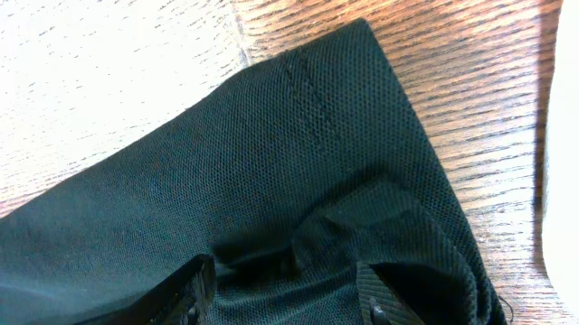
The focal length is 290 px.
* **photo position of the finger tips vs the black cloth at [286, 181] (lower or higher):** lower
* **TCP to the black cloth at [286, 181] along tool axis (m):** 0.01
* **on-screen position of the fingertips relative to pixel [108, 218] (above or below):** below
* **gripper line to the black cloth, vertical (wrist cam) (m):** 0.03 up
